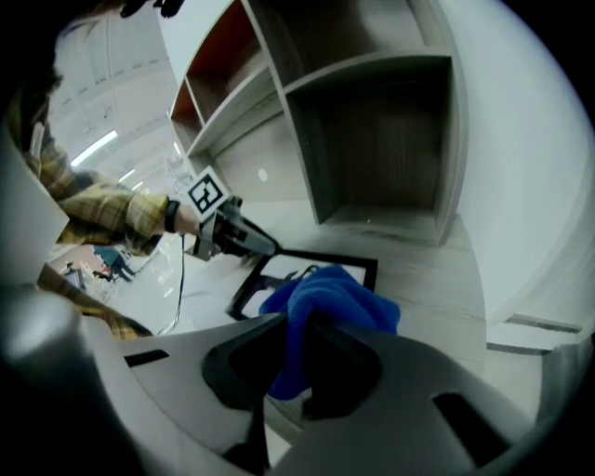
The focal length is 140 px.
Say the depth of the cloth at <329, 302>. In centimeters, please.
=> 9.2cm
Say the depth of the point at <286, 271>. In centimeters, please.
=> 23.4cm
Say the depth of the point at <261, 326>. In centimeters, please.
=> 7.7cm
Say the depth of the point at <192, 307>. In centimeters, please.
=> 23.8cm
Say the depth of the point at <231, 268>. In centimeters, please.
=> 30.1cm
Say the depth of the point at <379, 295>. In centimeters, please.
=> 16.8cm
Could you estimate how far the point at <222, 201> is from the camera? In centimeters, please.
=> 20.4cm
